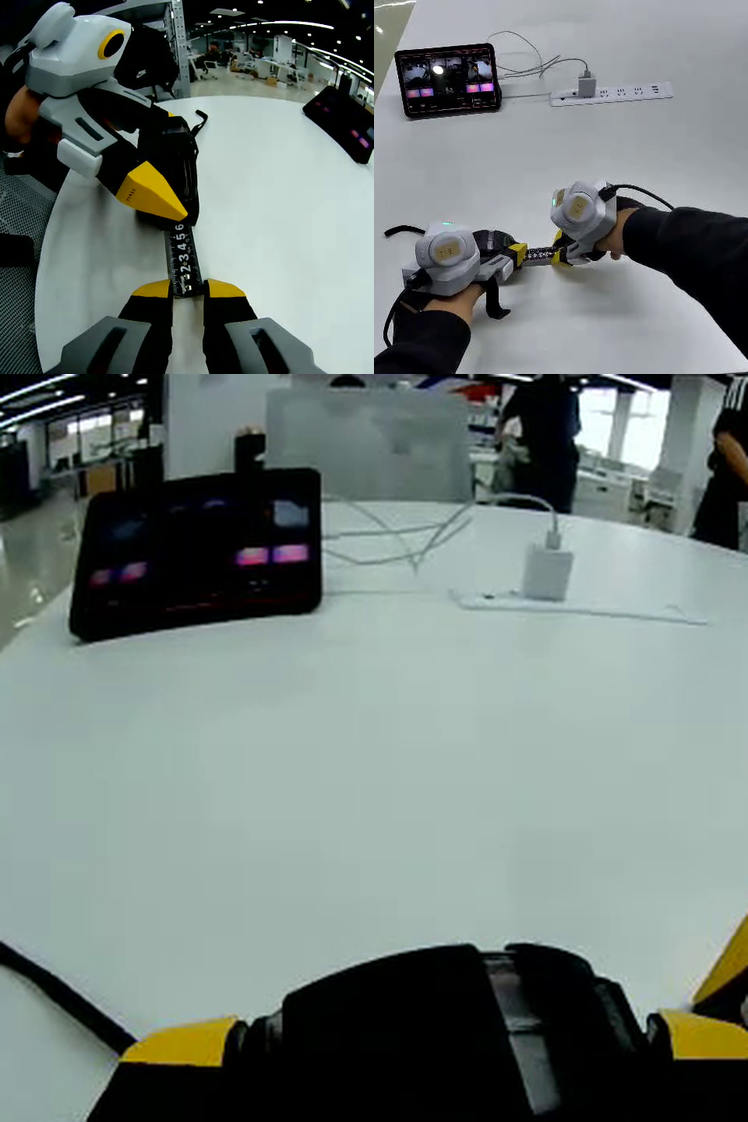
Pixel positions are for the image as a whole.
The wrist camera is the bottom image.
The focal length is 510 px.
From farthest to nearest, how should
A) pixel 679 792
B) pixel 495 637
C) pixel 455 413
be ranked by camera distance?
pixel 455 413 > pixel 495 637 > pixel 679 792

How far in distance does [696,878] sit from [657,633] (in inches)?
13.02

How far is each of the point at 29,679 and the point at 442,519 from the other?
69.5 centimetres

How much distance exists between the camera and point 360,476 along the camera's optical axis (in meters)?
0.991

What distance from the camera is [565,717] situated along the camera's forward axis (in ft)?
0.998

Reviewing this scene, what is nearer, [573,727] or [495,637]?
[573,727]

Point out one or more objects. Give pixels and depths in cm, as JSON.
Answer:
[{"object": "black tape measure", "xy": [442, 1099], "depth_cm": 6.5}]

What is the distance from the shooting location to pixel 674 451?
4.558 metres

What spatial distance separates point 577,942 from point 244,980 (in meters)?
0.126

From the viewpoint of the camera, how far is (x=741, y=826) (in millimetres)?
222

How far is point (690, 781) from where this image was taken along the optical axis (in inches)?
9.97

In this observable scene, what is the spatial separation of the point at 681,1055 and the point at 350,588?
1.589 feet

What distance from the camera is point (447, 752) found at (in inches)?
10.72

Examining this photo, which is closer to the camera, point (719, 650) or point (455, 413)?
point (719, 650)

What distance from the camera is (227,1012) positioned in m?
0.154

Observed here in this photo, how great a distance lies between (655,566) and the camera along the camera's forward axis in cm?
70.3

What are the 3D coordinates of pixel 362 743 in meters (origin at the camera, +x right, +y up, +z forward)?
(-0.006, 0.002, 0.278)

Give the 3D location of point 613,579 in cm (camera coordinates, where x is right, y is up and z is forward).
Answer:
(30.2, 22.5, 58.6)
